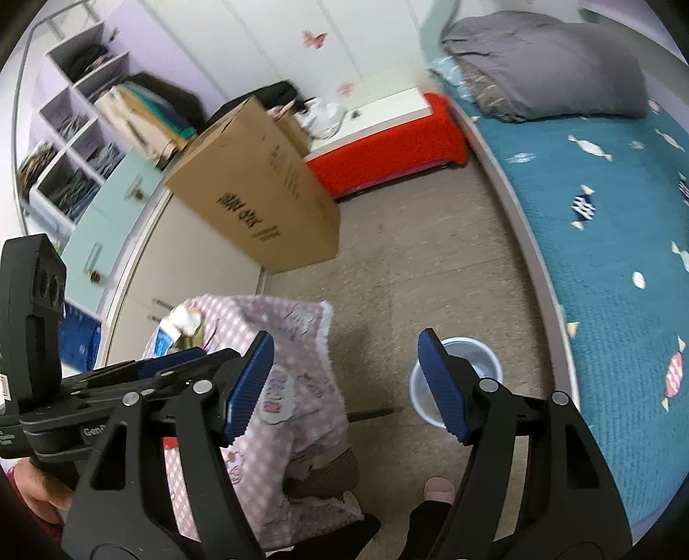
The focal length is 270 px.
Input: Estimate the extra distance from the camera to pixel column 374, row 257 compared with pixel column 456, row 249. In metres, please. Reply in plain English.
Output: Roughly 0.18 meters farther from the camera.
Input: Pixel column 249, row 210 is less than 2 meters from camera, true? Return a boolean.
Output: true
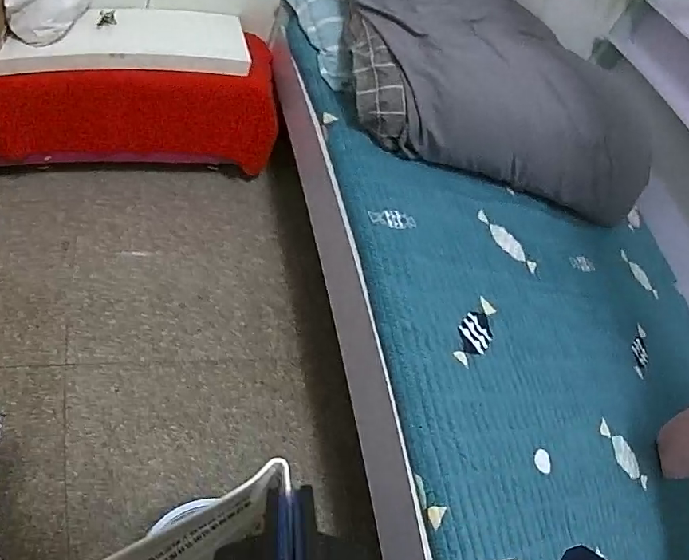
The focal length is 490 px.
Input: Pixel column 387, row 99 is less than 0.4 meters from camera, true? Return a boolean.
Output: false
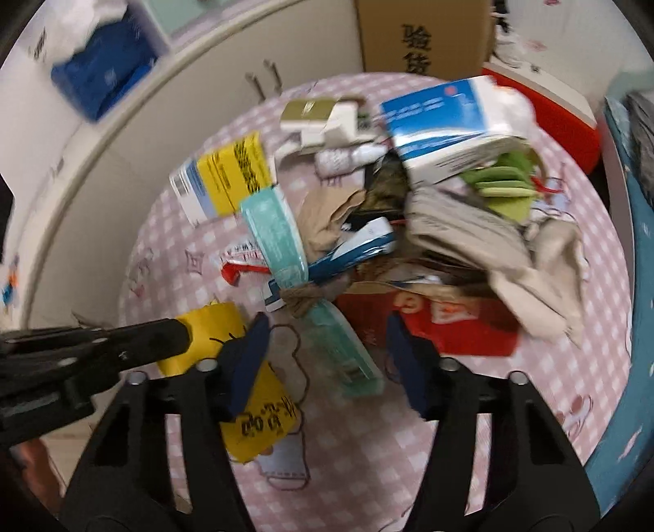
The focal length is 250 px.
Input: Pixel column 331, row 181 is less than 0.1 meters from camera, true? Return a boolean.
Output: false
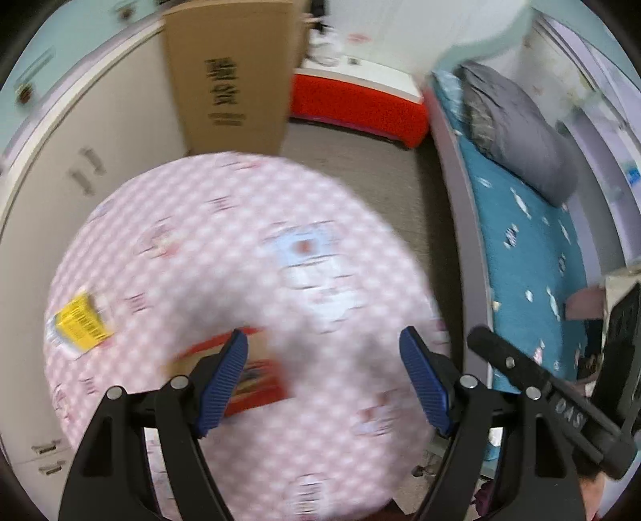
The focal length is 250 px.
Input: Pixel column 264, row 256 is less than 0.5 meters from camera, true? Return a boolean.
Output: true
